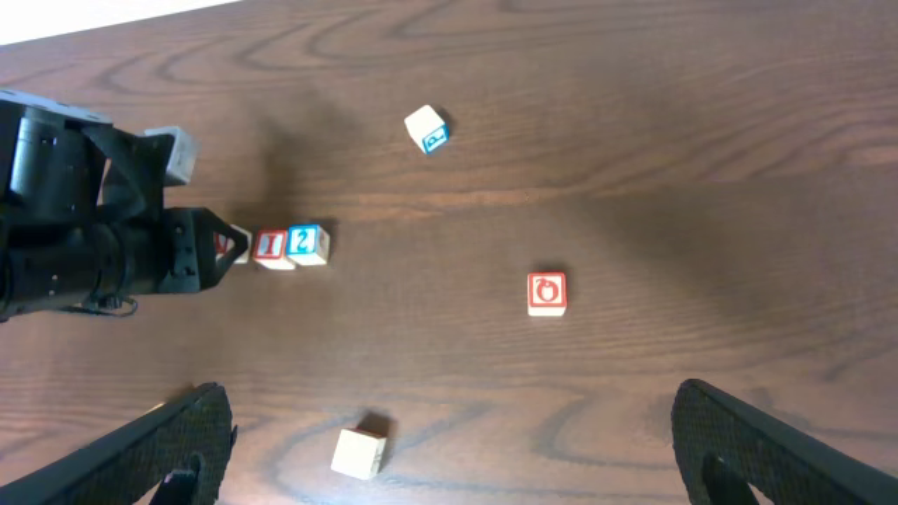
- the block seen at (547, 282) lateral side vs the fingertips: Right
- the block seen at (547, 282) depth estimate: 378 millimetres
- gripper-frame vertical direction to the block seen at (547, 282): Down
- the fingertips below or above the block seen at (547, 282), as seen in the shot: Below
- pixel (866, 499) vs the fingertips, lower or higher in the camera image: Lower
